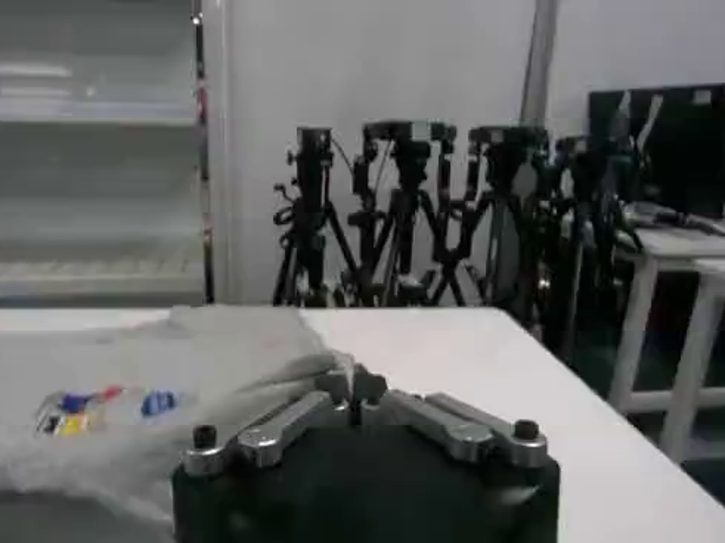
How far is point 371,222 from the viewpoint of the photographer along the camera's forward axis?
124.1 centimetres

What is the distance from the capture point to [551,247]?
56.32 inches

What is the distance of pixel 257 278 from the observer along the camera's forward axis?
1.645 meters

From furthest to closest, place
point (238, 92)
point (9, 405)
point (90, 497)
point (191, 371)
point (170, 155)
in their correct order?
point (238, 92) > point (170, 155) > point (191, 371) > point (9, 405) > point (90, 497)

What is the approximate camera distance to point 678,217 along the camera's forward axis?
1.722 metres

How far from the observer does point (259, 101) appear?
5.085 ft

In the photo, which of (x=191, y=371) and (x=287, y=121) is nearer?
(x=191, y=371)

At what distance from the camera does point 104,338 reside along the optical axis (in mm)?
616

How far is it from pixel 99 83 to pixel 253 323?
1.027 m

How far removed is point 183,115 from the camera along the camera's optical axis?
1.031 metres

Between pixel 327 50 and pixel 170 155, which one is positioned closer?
pixel 170 155

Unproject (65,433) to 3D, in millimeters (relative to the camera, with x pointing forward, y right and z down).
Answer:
(420, -266, 145)

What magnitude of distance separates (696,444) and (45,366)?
1.717 meters

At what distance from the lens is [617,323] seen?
56.43 inches

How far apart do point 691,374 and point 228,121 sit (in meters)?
1.435

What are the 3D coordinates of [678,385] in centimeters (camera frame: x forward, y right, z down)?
(120.6, 76.2, 27.6)

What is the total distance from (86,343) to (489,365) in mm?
505

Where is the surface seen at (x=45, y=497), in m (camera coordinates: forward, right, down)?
(0.337, -0.230, 0.164)

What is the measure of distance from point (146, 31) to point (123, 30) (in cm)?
6.1

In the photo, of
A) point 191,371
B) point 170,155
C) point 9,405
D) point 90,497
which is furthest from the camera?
point 170,155

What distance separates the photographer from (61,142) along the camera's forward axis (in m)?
1.290

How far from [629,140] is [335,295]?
0.873 m

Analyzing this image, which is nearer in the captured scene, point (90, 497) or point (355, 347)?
point (90, 497)
